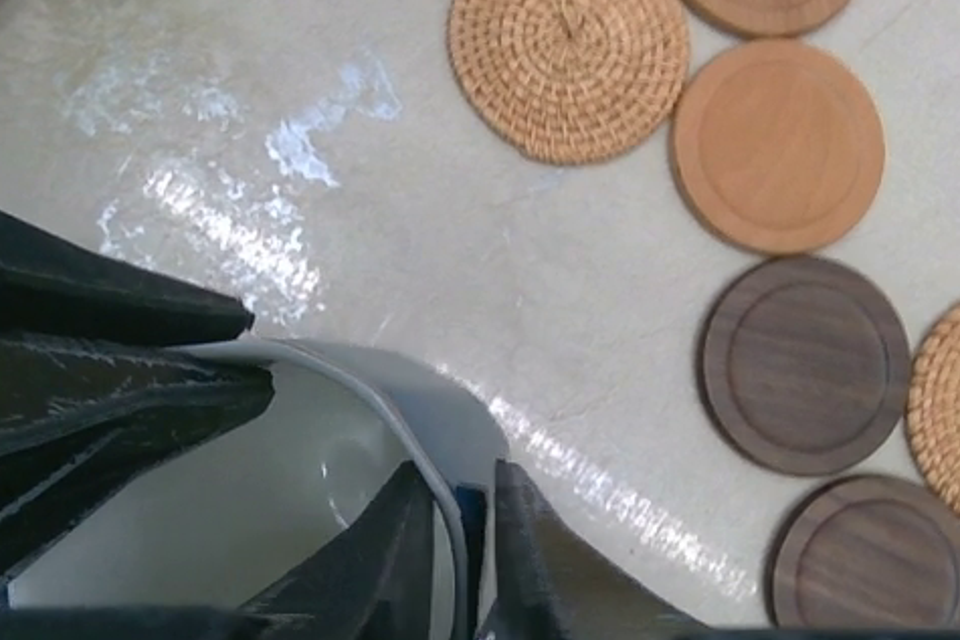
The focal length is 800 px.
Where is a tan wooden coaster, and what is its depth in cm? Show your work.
Pixel: (775, 140)
Edges: (672, 147), (884, 147)
Span in pixels = 884 - 672 = 212 px
Physical span ≈ 9.1 cm
Depth = focal length × physical span / span in pixels = 800 × 9.1 / 212 = 34.3 cm
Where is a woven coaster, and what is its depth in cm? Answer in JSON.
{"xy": [564, 37], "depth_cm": 31.9}
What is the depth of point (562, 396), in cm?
31.8
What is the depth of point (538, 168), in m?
0.32
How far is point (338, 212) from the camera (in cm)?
31.4
